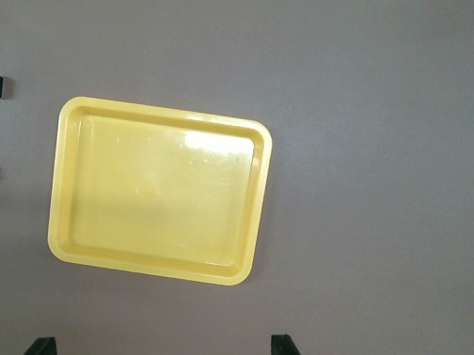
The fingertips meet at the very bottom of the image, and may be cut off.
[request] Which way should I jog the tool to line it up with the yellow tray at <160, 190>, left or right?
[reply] left
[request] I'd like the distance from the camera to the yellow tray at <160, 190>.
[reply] 59.9 cm
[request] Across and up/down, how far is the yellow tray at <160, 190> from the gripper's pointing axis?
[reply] left 3.1 cm, up 4.1 cm
